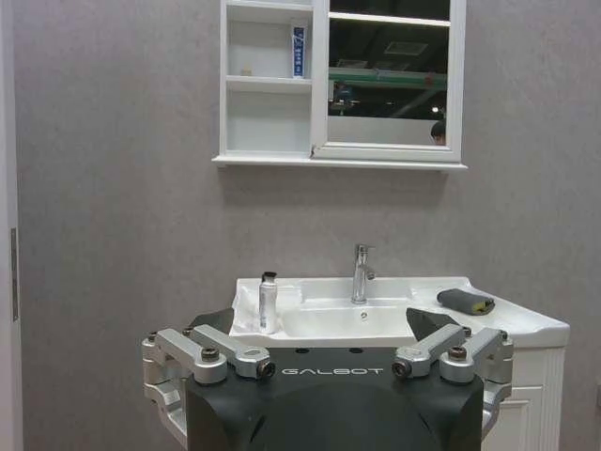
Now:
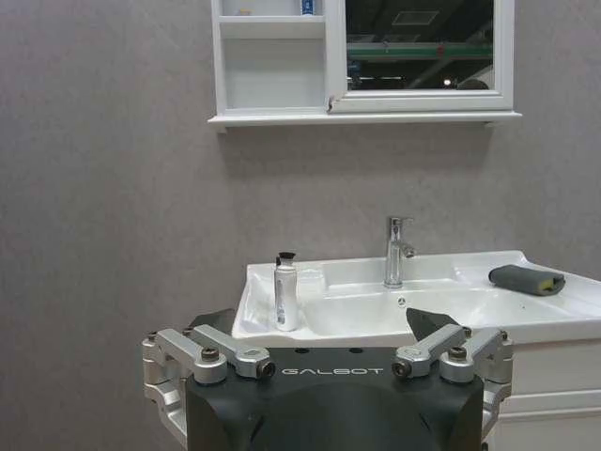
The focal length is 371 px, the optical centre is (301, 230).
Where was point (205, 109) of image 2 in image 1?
[209, 147]
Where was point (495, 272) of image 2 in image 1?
[442, 294]
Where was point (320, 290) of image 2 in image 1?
[297, 303]
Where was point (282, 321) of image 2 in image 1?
[263, 326]
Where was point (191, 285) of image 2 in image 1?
[188, 293]
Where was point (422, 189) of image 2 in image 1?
[387, 222]
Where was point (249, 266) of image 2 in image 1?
[238, 280]
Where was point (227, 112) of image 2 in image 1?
[228, 152]
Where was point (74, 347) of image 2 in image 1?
[83, 342]
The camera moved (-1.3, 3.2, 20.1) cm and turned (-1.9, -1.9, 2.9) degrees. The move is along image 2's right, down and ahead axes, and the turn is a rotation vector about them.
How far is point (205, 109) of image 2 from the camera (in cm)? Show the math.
Match in image 1: (209, 147)
Lens distortion: small
With the camera's turn undone = (209, 147) rotated by (1.9, 1.9, -2.9) degrees = (217, 139)
Disparity in y = 139 - 109 = 30 px
Pixels from centre = 139 - 230 = -91 px
Depth = (focal length * move down - pixels from centre * move ahead) / disparity = (371 * 3.2 - (-91) * 20.1) / 30 = (1187.2 - (-1829.1)) / 30 = 3016.3 / 30 = 100.5 cm
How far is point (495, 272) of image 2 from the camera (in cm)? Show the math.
Match in image 1: (442, 294)
Lens distortion: small
With the camera's turn undone = (442, 294) rotated by (1.9, 1.9, -2.9) degrees = (458, 275)
Disparity in x = 458 - 495 = -37 px
Pixels from centre = 458 - 301 = 157 px
Depth = (focal length * move right - pixels from centre * move ahead) / disparity = (371 * (-1.3) - 157 * 20.1) / (-37) = (-482.3 - 3155.7) / (-37) = -3638 / (-37) = 98.3 cm
